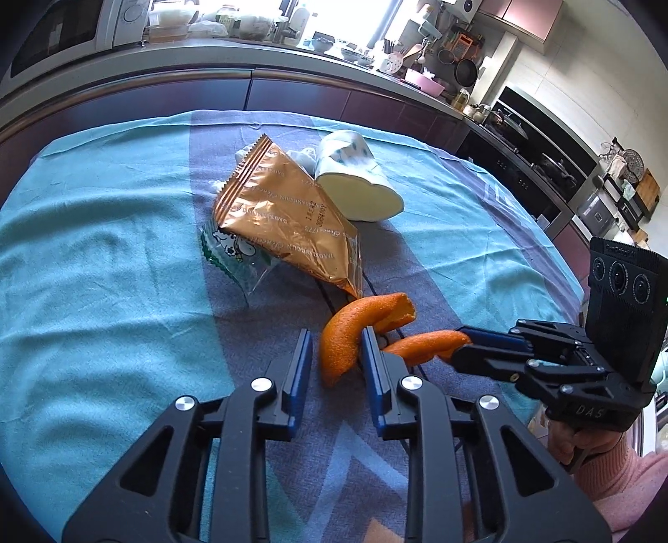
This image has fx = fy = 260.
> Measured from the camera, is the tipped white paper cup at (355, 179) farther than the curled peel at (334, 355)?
Yep
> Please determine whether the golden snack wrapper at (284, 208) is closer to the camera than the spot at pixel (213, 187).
Yep
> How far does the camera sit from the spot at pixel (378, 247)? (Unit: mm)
199
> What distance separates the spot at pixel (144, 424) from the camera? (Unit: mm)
70
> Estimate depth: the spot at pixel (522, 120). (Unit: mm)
1216
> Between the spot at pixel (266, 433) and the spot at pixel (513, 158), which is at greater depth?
spot at pixel (513, 158)
